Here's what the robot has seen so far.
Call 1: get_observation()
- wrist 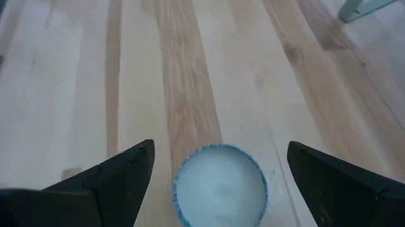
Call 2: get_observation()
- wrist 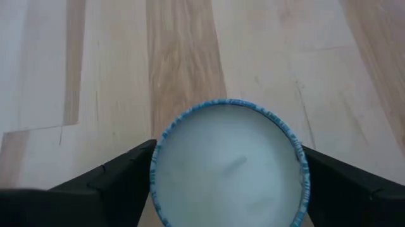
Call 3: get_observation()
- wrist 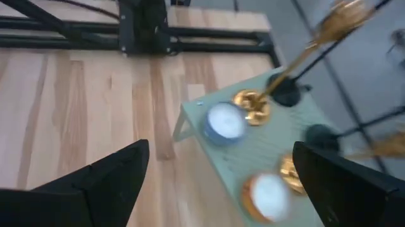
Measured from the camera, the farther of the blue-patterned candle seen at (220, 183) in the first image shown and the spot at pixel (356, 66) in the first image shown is the spot at pixel (356, 66) in the first image shown.
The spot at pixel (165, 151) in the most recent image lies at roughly 43 cm from the camera.
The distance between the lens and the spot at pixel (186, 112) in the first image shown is 19 cm.
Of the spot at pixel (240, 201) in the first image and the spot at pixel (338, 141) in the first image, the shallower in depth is the spot at pixel (240, 201) in the first image.
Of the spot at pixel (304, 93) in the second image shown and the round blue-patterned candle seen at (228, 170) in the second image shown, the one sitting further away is the spot at pixel (304, 93) in the second image shown.
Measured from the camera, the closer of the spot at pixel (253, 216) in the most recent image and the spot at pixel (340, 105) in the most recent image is the spot at pixel (253, 216) in the most recent image.
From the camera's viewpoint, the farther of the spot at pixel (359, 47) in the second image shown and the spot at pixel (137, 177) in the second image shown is the spot at pixel (359, 47) in the second image shown.
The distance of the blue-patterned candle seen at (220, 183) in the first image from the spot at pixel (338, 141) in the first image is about 12 cm.
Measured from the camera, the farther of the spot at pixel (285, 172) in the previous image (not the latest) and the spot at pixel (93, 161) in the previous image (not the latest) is the spot at pixel (93, 161) in the previous image (not the latest).
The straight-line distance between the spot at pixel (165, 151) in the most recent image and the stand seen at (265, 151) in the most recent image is 21 cm.
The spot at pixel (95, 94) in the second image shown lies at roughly 13 cm from the camera.
